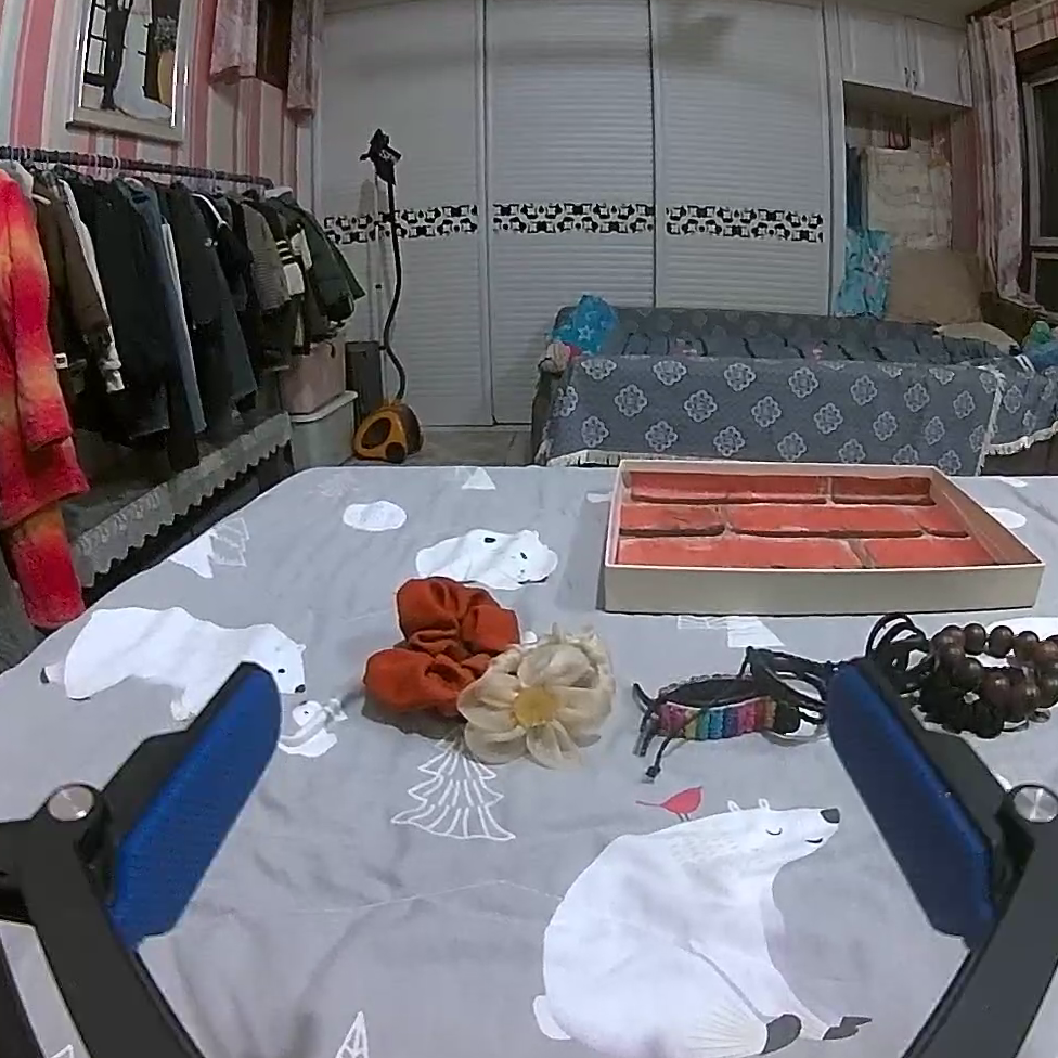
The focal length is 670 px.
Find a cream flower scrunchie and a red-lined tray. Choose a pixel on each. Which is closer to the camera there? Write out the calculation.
Cream flower scrunchie: pixel (545, 697), depth: about 30.5 cm
Red-lined tray: pixel (701, 536), depth: about 55.3 cm
Compare the depths: 30.5 < 55.3
Answer: cream flower scrunchie
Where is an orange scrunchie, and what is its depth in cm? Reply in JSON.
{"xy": [454, 629], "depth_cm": 36.0}
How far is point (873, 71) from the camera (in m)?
3.04
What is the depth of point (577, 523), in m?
0.58
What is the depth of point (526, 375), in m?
3.73
